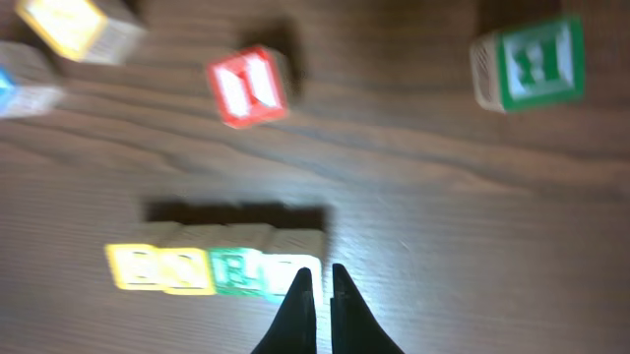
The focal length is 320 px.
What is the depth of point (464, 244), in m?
0.18
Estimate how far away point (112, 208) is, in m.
0.21
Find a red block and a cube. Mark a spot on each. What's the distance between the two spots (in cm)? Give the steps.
Red block: pixel (243, 77), depth ≈ 14.3 cm
Cube: pixel (528, 59), depth ≈ 12.4 cm
Gap in the image plane ≈ 11.6 cm
Depth gap = 14.3 − 12.4 = 1.9 cm
Distance = √(gap in the image plane² + depth gap²) = √(11.6² + 1.9²) = 11.8 cm
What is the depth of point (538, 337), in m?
0.19
